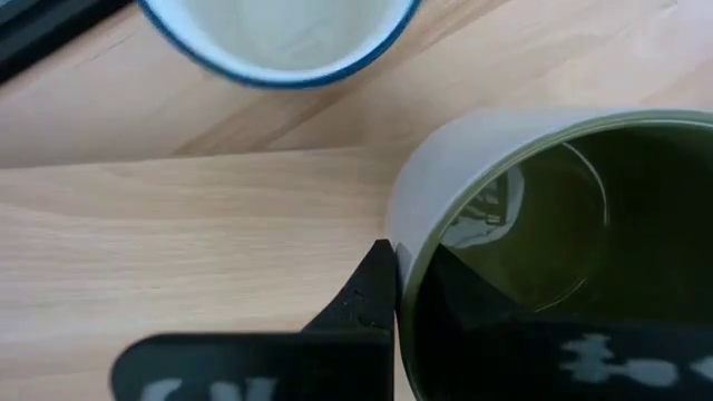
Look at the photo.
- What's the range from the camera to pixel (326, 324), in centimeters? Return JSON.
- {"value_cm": 6.2}
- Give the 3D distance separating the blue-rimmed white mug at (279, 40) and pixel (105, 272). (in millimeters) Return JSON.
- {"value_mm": 149}
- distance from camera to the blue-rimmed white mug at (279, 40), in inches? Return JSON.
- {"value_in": 7.8}
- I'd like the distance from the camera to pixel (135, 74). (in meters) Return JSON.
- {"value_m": 0.195}
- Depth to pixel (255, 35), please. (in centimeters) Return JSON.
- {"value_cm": 19.5}
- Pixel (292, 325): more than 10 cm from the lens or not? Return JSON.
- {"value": true}
